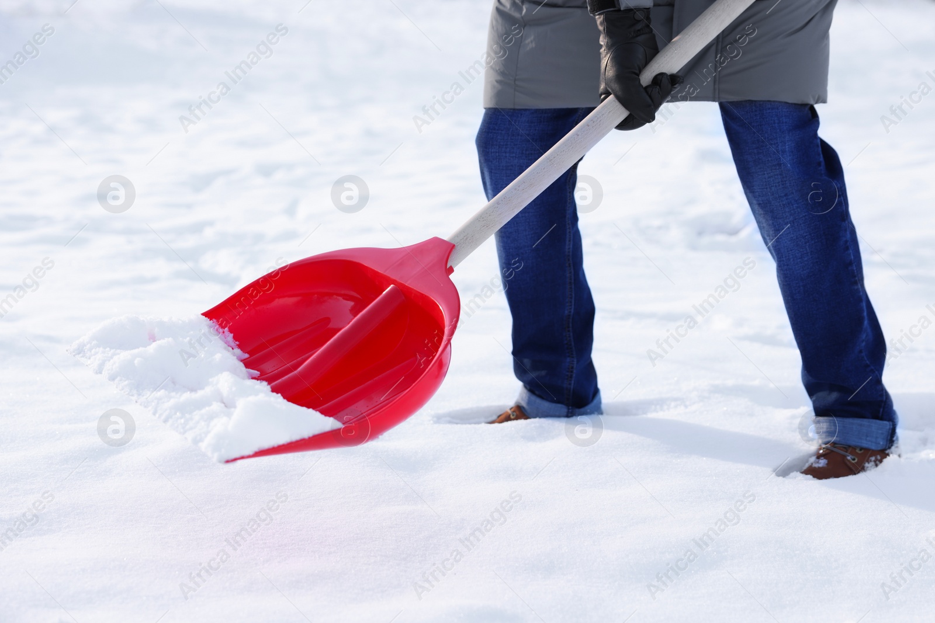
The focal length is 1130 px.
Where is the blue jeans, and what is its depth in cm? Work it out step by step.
Location: (783, 222)
Endpoints: (505, 228), (867, 298)
Size in pixels = √((867 - 505)² + (298 - 228)²) = 369 px
Actual size ≈ 58.3 cm
Depth = focal length × actual size / size in pixels = 1130 × 58.3 / 369 = 178.5 cm
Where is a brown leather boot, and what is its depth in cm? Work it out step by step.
Location: (842, 460)
Endpoints: (805, 466), (888, 455)
Size in pixels = √((888 - 805)² + (466 - 455)²) = 84 px
Actual size ≈ 13.2 cm
Depth = focal length × actual size / size in pixels = 1130 × 13.2 / 84 = 177.6 cm
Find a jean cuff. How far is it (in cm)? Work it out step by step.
Location: (554, 408)
Endpoints: (516, 403), (602, 411)
Size in pixels = √((602 - 516)² + (411 - 403)²) = 86 px
Actual size ≈ 15.5 cm
Depth = focal length × actual size / size in pixels = 1130 × 15.5 / 86 = 203.7 cm
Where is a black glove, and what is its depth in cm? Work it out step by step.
Location: (629, 63)
Endpoints: (619, 10), (644, 124)
Size in pixels = √((644 - 619)² + (124 - 10)²) = 117 px
Actual size ≈ 17.7 cm
Depth = focal length × actual size / size in pixels = 1130 × 17.7 / 117 = 170.9 cm
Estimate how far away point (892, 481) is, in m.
1.726
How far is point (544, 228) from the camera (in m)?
1.964
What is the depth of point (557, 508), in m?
1.662
